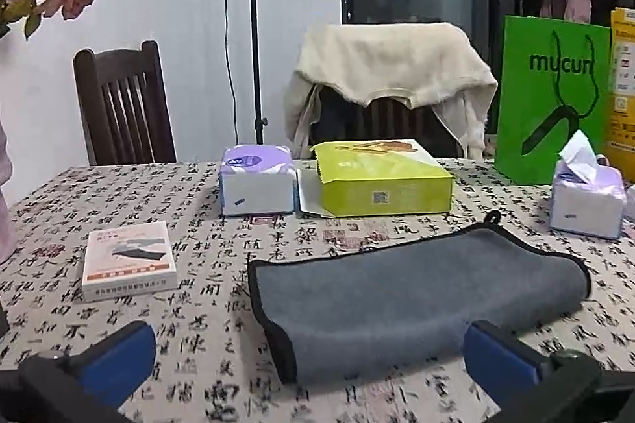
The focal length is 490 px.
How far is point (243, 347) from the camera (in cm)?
38.2
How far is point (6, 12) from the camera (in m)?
0.430
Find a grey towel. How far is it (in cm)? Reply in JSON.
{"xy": [337, 319], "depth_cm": 37.9}
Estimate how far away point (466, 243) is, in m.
0.531
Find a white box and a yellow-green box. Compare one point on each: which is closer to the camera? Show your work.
White box: at (127, 261), depth ≈ 47.9 cm
Yellow-green box: at (365, 176), depth ≈ 63.0 cm
Depths: 47.9 < 63.0
Closer to the camera: white box
